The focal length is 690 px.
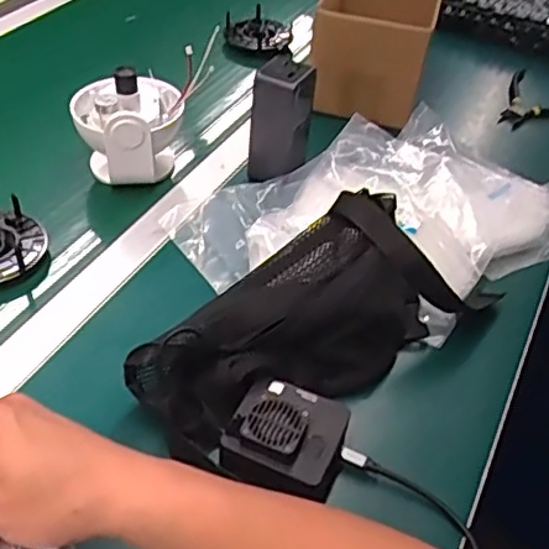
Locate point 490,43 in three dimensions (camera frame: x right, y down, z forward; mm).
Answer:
(299, -319, 962)

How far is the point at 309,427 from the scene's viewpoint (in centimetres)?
50.7

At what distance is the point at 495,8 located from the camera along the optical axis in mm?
940

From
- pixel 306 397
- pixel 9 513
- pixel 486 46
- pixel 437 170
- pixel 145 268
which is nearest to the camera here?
pixel 9 513

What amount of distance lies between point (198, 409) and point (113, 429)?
3.16 inches

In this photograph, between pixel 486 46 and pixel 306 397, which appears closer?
pixel 306 397

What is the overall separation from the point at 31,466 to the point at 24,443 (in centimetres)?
1.2

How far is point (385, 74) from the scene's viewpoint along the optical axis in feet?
2.561

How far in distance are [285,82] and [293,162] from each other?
0.334ft

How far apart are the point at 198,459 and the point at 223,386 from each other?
5.5cm

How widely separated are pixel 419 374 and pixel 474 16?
0.592 m

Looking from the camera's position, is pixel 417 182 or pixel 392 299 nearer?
pixel 392 299

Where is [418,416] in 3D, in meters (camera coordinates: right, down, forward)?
(0.118, 0.116, 0.576)

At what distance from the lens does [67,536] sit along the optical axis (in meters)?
0.343

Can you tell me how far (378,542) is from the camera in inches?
14.78

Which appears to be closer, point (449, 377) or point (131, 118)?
point (449, 377)

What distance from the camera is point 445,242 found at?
0.666m

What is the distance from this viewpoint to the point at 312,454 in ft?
1.608

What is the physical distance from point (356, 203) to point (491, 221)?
174mm

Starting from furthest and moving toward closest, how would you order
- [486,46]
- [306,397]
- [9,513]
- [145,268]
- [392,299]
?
[486,46] > [145,268] > [392,299] > [306,397] > [9,513]

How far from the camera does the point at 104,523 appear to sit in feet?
1.124

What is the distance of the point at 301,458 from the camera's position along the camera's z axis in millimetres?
485

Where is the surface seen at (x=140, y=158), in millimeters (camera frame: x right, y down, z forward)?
(-134, -115, 687)
